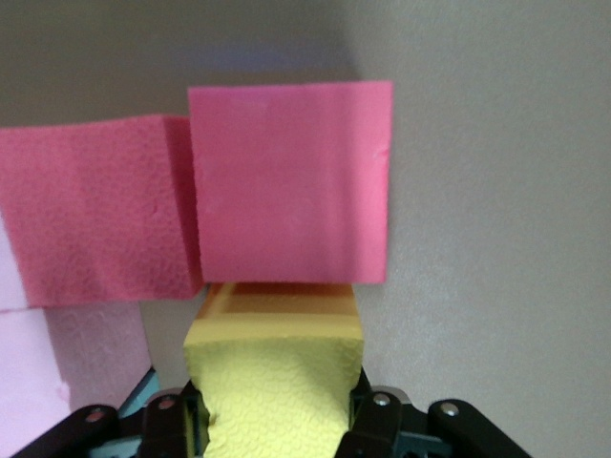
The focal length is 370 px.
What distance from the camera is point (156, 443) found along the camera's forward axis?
0.291 ft

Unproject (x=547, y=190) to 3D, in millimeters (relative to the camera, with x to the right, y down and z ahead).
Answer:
(106, -18, 161)

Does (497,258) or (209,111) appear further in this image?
(497,258)

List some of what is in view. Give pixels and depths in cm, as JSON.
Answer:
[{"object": "grainy yellow foam cube", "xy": [278, 383], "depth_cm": 11.7}, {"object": "red cube", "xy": [291, 182], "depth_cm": 10.9}]

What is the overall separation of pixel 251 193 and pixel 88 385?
111mm

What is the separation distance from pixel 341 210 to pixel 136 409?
0.15 metres

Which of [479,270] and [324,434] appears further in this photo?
[479,270]

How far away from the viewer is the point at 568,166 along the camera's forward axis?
15.8 centimetres

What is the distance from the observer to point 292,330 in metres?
0.11

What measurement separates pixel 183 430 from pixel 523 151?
0.541 ft

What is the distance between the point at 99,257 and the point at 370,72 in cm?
12.6

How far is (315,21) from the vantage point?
0.15m

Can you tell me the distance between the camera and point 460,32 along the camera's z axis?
15.0 cm

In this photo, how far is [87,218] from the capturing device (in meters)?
0.12

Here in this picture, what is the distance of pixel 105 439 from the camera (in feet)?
0.34

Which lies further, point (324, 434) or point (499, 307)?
point (499, 307)

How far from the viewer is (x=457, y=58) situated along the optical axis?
5.98 inches

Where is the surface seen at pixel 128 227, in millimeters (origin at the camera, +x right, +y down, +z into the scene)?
(-57, -1, 117)
